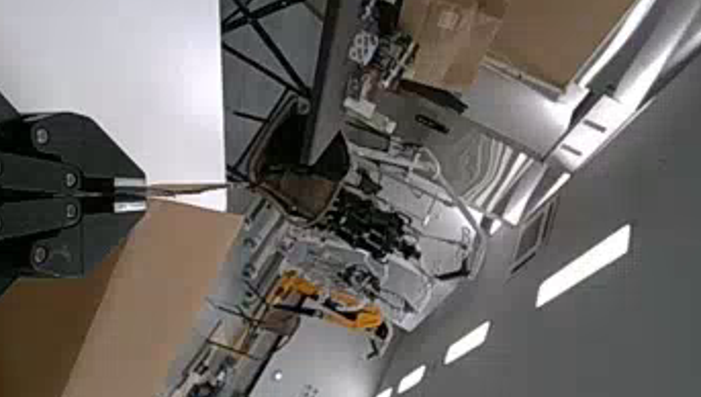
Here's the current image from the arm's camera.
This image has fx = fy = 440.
point (328, 160) camera distance: 2.05 m
point (344, 230) depth (from camera): 3.43 m
depth to point (391, 9): 1.29 m
depth at point (158, 80): 0.41 m
spatial distance point (350, 82) to point (344, 230): 2.09 m
straight-line distance point (532, 37) to point (646, 199): 1.53 m
